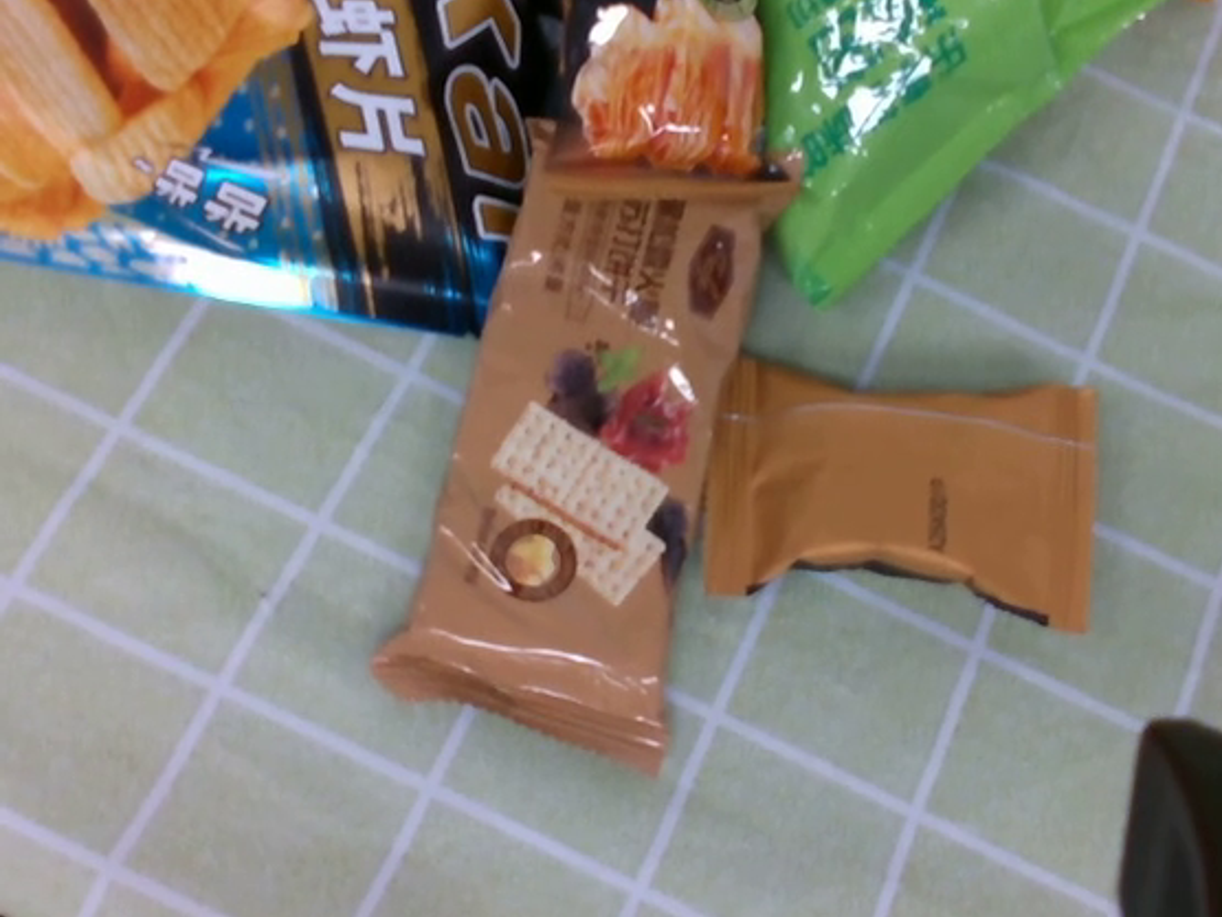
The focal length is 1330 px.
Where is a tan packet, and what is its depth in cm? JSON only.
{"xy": [926, 487], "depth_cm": 27.9}
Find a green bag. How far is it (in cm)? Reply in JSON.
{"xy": [926, 25], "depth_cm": 28.2}
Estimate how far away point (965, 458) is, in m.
0.284
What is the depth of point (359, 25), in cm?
28.1
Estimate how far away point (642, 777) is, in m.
0.274
